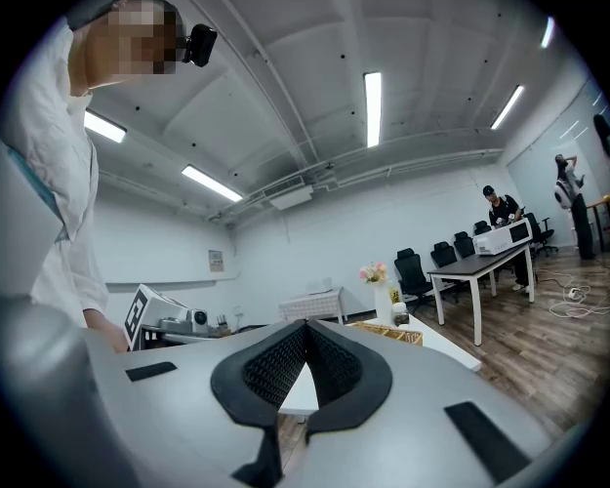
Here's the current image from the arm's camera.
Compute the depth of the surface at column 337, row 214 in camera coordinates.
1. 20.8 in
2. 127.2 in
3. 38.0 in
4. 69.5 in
2. 127.2 in
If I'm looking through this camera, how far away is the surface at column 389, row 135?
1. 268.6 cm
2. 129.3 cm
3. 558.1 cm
1. 268.6 cm
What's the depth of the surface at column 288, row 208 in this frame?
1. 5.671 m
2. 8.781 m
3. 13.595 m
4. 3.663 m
4. 3.663 m
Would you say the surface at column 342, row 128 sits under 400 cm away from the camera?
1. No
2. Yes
2. Yes
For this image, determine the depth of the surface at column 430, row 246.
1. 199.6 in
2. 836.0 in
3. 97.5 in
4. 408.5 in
3. 97.5 in
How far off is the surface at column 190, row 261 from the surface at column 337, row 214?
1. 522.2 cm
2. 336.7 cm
2. 336.7 cm
